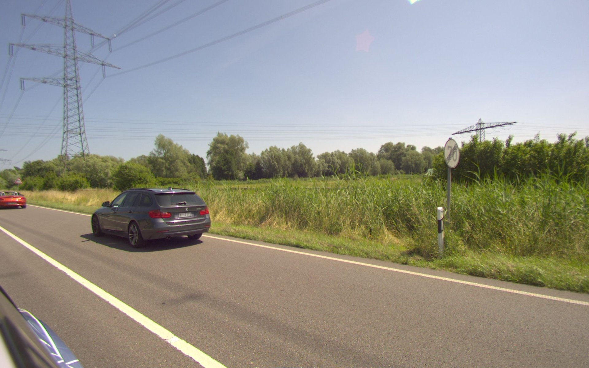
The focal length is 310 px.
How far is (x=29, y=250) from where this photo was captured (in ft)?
24.3

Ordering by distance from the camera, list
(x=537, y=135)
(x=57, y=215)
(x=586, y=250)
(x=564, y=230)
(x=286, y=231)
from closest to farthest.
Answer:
1. (x=586, y=250)
2. (x=564, y=230)
3. (x=286, y=231)
4. (x=537, y=135)
5. (x=57, y=215)

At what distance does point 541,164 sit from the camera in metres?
12.4

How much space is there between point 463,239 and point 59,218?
1799 cm

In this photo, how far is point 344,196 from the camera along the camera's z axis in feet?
33.6

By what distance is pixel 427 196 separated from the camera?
29.1 ft

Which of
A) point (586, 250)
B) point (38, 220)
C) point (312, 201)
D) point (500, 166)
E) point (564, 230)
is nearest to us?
point (586, 250)

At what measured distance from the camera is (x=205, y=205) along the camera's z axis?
657 cm

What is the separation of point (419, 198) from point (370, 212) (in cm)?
159

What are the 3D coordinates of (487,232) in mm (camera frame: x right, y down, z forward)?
(5036, 1237, 7786)

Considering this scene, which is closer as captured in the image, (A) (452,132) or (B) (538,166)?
(A) (452,132)

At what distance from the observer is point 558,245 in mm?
6261

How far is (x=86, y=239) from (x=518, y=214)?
11171 millimetres

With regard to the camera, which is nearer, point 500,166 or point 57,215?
point 500,166

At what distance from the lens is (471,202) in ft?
25.7

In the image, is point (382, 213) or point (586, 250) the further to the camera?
point (382, 213)

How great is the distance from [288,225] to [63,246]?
644cm

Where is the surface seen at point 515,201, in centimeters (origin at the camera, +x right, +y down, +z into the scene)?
(513, 42, 696)

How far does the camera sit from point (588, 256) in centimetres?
563

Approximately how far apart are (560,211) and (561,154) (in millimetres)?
7601

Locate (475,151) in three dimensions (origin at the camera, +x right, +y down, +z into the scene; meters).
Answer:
(8.34, -1.36, 13.76)

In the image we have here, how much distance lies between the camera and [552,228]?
6.35 metres

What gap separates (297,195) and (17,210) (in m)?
21.7
